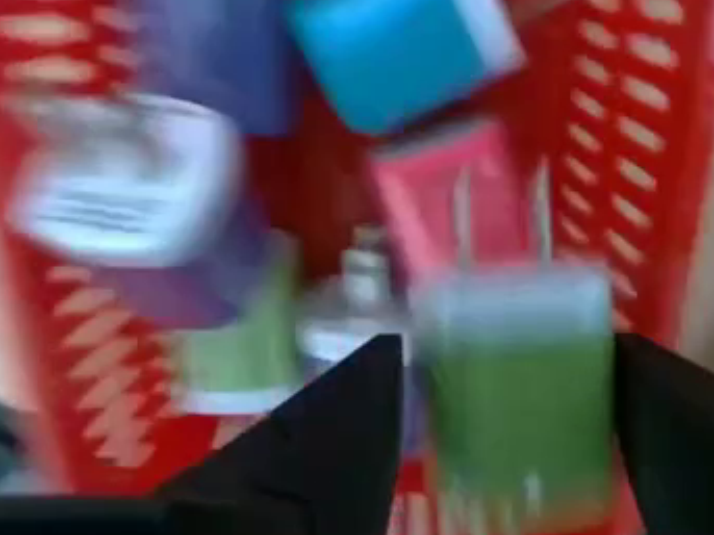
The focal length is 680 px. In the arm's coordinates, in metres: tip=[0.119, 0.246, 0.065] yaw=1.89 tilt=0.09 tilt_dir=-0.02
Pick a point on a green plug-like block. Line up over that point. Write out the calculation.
Green plug-like block: at (511, 398)
Spot straight below the gripper: (504, 359)
Offset right in the image ≈ 0.000 m
Offset up in the image ≈ 0.004 m
Image right, in the arm's axes = (cos(yaw), sin(yaw)) = (cos(1.89), sin(1.89)) = (-0.314, 0.949)
Image up, in the arm's axes = (-sin(yaw), cos(yaw)) = (-0.949, -0.314)
Move = offset right · image right + offset up · image up = 0.000 · (-0.314, 0.949) + 0.004 · (-0.949, -0.314) = (-0.004, -0.001) m
Goal = tip + move = (0.119, 0.246) + (-0.004, -0.001) = (0.115, 0.245) m
Length of the move = √((-0.004)² + (-0.001)²) = 0.004 m
Lined up to begin with (within 0.02 m)? 0.004 < 0.02, so yes
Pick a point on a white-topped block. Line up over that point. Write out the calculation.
White-topped block: at (115, 190)
Spot straight below the gripper: (504, 359)
Offset right in the image ≈ -0.064 m
Offset up in the image ≈ 0.024 m
Image right, in the arm's axes = (cos(yaw), sin(yaw)) = (cos(1.89), sin(1.89)) = (-0.314, 0.949)
Image up, in the arm's axes = (-sin(yaw), cos(yaw)) = (-0.949, -0.314)
Move = offset right · image right + offset up · image up = -0.064 · (-0.314, 0.949) + 0.024 · (-0.949, -0.314) = (-0.003, -0.068) m
Goal = tip + move = (0.119, 0.246) + (-0.003, -0.068) = (0.116, 0.178) m
Length of the move = √((-0.003)² + (-0.068)²) = 0.068 m
Lined up to begin with (within 0.02 m)? 0.068 ≥ 0.02, so no
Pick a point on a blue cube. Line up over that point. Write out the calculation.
Blue cube: at (406, 23)
Spot straight below the gripper: (504, 359)
Offset right in the image ≈ -0.017 m
Offset up in the image ≈ 0.048 m
Image right, in the arm's axes = (cos(yaw), sin(yaw)) = (cos(1.89), sin(1.89)) = (-0.314, 0.949)
Image up, in the arm's axes = (-sin(yaw), cos(yaw)) = (-0.949, -0.314)
Move = offset right · image right + offset up · image up = -0.017 · (-0.314, 0.949) + 0.048 · (-0.949, -0.314) = (-0.040, -0.031) m
Goal = tip + move = (0.119, 0.246) + (-0.040, -0.031) = (0.079, 0.215) m
Length of the move = √((-0.040)² + (-0.031)²) = 0.051 m
Lined up to begin with (within 0.02 m)? 0.051 ≥ 0.02, so no
